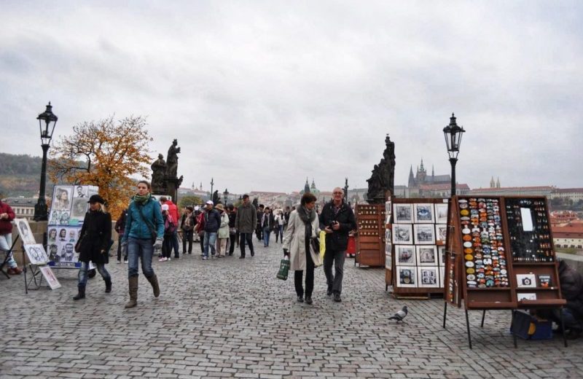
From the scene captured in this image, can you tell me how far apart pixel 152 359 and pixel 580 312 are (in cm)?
504

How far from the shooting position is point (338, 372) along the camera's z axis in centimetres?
405

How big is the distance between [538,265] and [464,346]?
142 cm

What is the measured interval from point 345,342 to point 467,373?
4.62 ft

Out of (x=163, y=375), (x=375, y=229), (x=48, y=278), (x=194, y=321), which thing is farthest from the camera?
(x=375, y=229)

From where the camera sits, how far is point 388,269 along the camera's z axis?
28.1 feet

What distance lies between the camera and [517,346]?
5043 millimetres

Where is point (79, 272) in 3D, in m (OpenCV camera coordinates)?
(-3.59, 1.42, 7.37)

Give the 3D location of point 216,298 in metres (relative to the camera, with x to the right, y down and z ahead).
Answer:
(-1.29, 1.86, 7.41)

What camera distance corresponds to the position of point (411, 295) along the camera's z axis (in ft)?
26.5

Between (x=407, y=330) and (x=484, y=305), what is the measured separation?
1060 mm

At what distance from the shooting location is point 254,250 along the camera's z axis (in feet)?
59.6

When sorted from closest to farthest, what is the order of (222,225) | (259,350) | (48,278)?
1. (259,350)
2. (48,278)
3. (222,225)

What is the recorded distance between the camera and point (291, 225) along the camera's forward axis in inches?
299

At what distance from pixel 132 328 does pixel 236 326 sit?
1281mm

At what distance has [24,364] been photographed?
405cm

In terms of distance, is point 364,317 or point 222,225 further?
point 222,225

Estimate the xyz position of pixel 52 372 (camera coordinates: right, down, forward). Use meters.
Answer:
(-2.14, 1.63, 3.88)

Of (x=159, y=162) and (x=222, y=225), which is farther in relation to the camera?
(x=159, y=162)

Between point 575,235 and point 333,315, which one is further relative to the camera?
point 575,235

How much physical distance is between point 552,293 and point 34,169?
273 feet

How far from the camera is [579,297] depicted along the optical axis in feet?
17.8

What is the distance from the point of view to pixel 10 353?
437 centimetres
